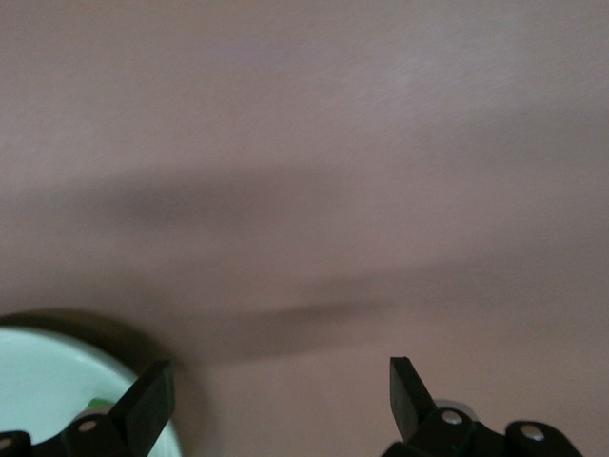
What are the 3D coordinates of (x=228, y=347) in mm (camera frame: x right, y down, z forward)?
(-49, 75, 232)

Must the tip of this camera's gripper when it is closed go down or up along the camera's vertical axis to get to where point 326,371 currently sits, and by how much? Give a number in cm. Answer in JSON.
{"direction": "down", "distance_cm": 3.2}

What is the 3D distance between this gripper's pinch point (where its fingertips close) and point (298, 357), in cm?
7.5

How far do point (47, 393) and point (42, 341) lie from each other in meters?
0.039

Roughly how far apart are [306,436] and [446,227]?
0.550 feet

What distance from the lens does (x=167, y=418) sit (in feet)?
0.466

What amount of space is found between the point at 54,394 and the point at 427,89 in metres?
0.290

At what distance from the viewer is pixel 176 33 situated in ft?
0.624

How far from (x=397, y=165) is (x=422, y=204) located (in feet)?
0.090

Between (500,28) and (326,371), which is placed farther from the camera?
(326,371)

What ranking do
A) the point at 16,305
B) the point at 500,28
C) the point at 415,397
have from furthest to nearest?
the point at 16,305
the point at 500,28
the point at 415,397

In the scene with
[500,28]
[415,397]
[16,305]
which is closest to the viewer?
[415,397]

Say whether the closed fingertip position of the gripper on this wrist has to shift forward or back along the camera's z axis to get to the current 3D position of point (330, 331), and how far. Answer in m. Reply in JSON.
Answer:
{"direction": "forward", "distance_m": 0.068}

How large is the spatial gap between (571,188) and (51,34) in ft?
0.978

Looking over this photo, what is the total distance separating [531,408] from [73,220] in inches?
12.49

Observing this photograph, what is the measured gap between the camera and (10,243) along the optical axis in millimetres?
213

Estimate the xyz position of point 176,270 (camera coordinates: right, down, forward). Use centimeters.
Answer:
(-7.8, 2.4, 22.0)

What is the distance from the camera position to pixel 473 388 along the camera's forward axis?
9.60 inches

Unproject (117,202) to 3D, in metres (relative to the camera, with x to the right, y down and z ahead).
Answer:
(-0.108, -0.016, 0.210)

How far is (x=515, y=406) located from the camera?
248mm

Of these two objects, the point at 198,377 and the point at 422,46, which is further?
the point at 198,377

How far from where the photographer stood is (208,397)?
0.789ft

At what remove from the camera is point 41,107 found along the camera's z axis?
19.7 centimetres

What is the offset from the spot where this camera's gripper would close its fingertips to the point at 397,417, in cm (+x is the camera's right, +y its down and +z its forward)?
(4.5, 1.0, -2.7)

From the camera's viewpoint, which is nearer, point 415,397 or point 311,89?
point 415,397

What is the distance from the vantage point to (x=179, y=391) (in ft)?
0.784

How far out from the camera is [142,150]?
204 millimetres
